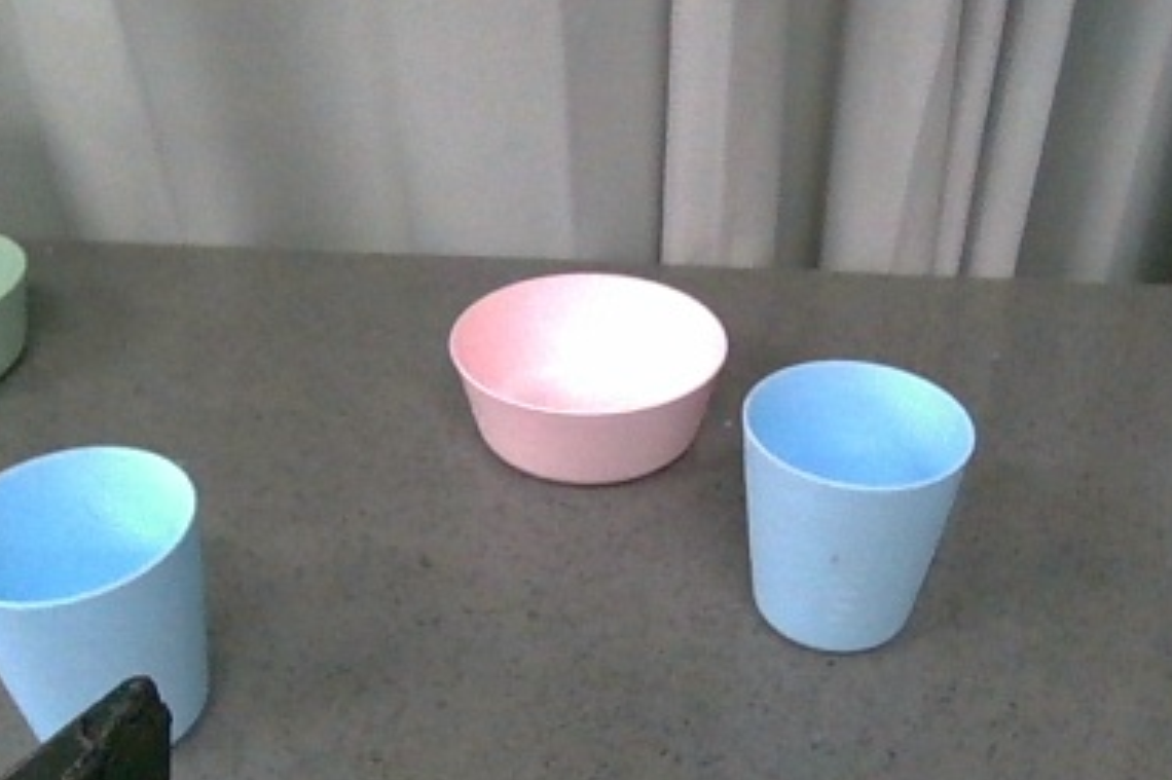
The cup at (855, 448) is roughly 67 mm across.
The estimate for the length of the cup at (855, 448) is 103 mm.
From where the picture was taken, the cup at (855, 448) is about 460 mm away.
